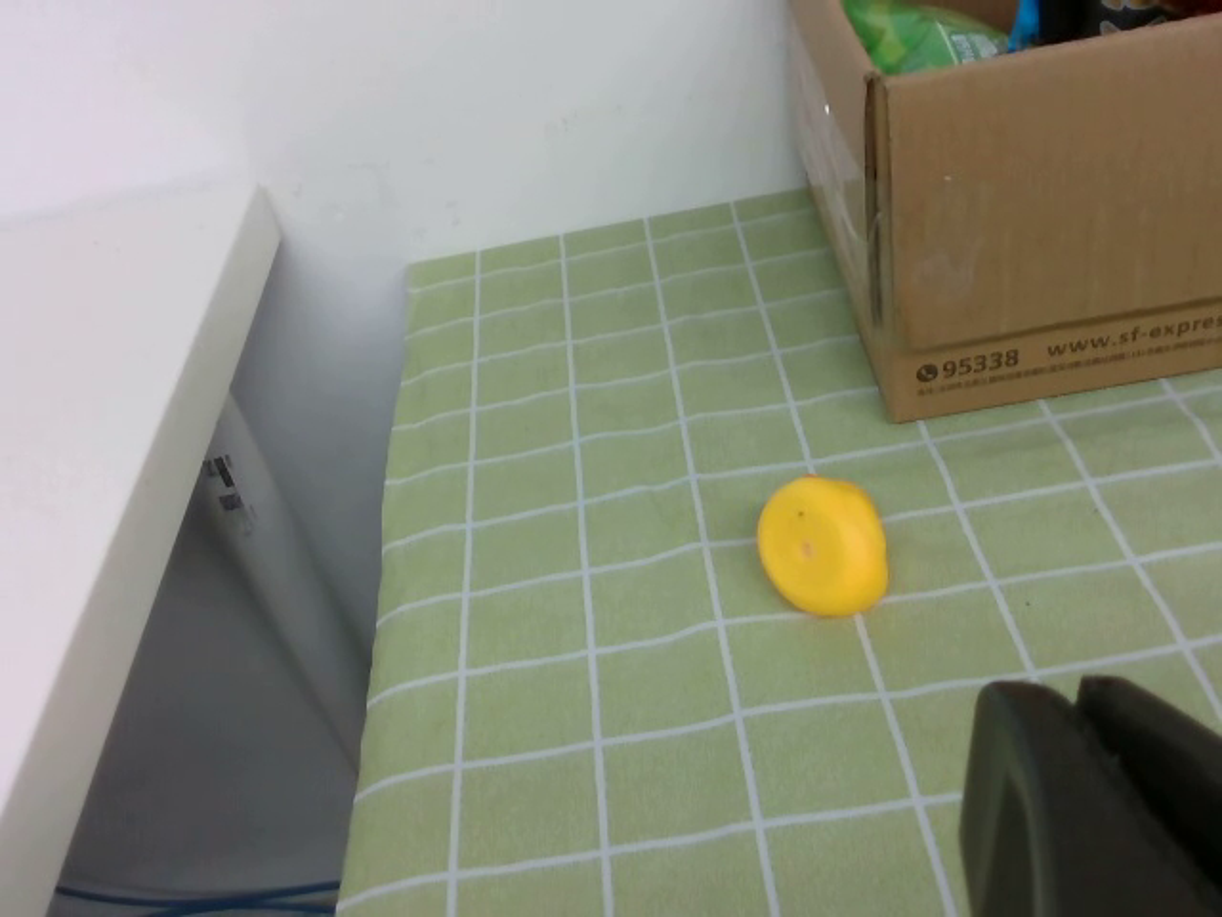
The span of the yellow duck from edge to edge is 4.8 cm.
